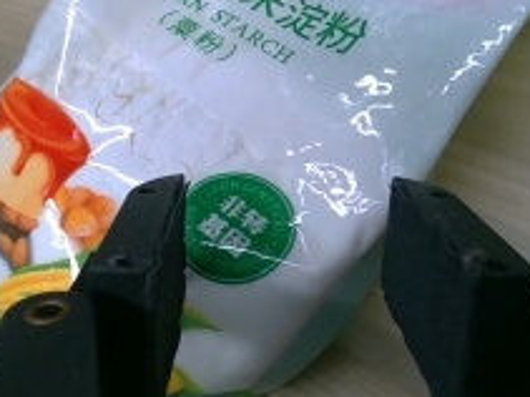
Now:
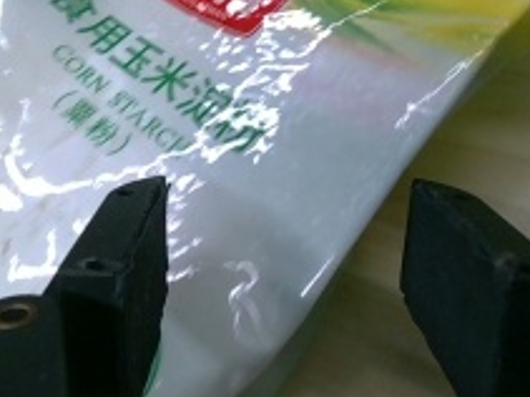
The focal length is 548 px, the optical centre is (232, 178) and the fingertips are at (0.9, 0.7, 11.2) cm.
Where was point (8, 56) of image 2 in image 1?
out of view
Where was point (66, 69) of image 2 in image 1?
out of view
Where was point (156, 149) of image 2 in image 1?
[263, 55]
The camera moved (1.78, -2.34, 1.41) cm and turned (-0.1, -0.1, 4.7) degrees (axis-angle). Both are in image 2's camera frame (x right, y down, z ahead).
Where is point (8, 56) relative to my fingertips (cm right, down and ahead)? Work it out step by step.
In image 1: out of view, so can't triangulate
Depth by eye ≈ 13.7 cm
Right of the camera = (x - centre x) × depth / focal length = (8 - 232) × 13.7 / 548 = -5.6 cm
Down from the camera = (y - centre y) × depth / focal length = (56 - 178) × 13.7 / 548 = -3.0 cm
Offset = (right, down, depth) - fingertips = (-5.6, -3.0, 13.7) - (0.9, 0.7, 11.2) = (-6.5, -3.7, 2.5) cm
If I closed now, would that point be between the fingertips? no
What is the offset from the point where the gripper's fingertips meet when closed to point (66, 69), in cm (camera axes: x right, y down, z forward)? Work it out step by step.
In image 1: out of view, so can't triangulate
Depth by eye ≈ 13.5 cm
Right of the camera = (x - centre x) × depth / focal length = (66 - 232) × 13.5 / 548 = -4.1 cm
Down from the camera = (y - centre y) × depth / focal length = (69 - 178) × 13.5 / 548 = -2.7 cm
Offset = (right, down, depth) - fingertips = (-4.1, -2.7, 13.5) - (0.9, 0.7, 11.2) = (-5.0, -3.4, 2.3) cm
If I closed now, would that point be between the fingertips? no
